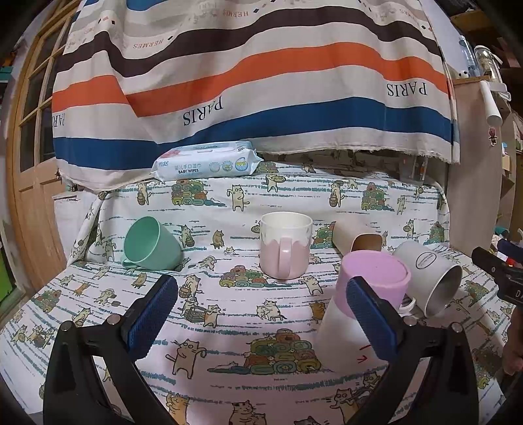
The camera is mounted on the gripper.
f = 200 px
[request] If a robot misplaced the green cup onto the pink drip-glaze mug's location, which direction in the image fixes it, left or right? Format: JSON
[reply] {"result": "left"}
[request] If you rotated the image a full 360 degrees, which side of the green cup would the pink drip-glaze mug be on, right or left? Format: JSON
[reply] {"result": "right"}
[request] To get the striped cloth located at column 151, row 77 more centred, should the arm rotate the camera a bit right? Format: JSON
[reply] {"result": "no"}
